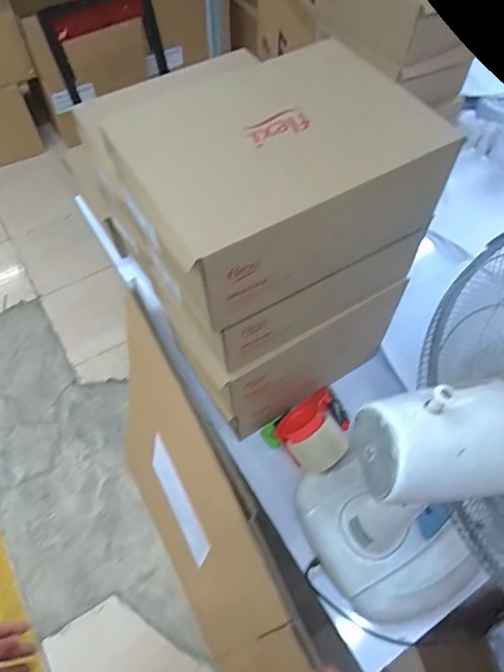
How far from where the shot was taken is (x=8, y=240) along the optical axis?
215.0 centimetres

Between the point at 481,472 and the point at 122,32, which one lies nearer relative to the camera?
the point at 481,472

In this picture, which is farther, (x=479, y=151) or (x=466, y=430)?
(x=479, y=151)

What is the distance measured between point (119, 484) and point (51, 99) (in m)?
1.728

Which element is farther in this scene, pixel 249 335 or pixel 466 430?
pixel 249 335

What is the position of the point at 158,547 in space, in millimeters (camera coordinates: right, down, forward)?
(-295, 668, 1473)

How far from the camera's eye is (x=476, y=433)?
1.348 feet

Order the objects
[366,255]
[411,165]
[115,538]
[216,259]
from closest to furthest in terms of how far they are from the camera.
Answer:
[216,259]
[411,165]
[366,255]
[115,538]

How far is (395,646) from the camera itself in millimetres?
714

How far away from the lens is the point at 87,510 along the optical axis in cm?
154.3

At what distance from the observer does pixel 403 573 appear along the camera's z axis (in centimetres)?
70.9

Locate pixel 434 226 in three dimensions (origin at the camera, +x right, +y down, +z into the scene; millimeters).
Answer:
(440, -266, 1130)

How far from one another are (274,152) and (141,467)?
1.240 metres

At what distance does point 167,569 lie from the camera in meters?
1.457

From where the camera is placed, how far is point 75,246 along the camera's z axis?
213.5 cm

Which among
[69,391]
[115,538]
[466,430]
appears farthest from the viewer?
[69,391]

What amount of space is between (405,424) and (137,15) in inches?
65.04

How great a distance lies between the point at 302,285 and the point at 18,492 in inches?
56.30

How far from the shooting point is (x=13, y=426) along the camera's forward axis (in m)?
1.686

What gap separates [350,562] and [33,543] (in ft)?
3.864

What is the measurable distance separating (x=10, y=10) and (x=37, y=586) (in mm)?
2059

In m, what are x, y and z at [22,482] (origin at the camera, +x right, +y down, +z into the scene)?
(-0.782, 0.500, 1.592)

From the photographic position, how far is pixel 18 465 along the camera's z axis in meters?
1.623
